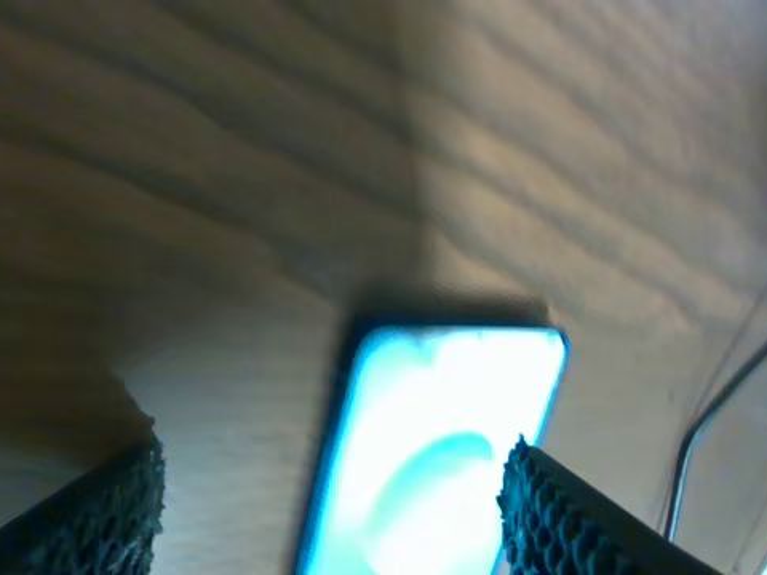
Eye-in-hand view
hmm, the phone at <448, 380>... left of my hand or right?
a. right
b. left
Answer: a.
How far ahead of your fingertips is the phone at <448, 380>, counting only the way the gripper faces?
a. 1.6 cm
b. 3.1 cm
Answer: b.
